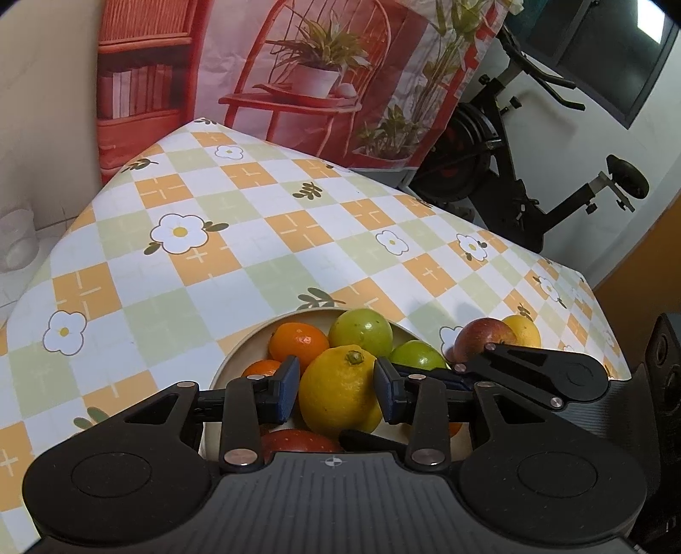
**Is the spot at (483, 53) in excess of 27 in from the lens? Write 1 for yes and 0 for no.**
1

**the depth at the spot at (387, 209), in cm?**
~42.1 cm

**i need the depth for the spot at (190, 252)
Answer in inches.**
~10.3 in

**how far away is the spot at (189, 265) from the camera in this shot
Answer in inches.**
~9.9 in

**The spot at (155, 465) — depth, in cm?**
~5.2 cm

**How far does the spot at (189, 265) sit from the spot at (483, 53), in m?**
~1.321 m

